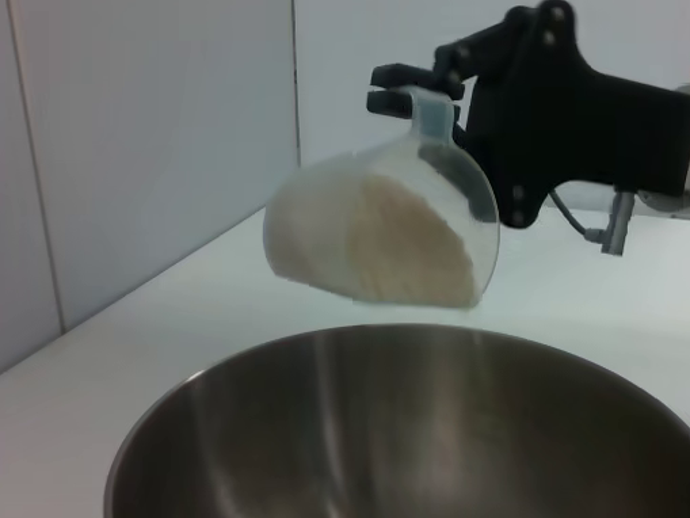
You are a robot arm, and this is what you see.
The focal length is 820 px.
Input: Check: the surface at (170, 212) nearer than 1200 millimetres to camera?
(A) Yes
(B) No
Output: A
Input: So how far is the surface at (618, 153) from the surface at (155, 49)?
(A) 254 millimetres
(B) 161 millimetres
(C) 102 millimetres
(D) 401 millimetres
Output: D
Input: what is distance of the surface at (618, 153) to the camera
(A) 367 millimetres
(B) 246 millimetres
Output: A
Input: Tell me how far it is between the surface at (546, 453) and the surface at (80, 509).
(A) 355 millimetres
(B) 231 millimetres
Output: B
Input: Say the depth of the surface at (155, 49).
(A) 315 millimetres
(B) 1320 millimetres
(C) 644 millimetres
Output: C
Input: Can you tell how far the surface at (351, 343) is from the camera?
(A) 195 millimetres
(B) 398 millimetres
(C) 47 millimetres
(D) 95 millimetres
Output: B
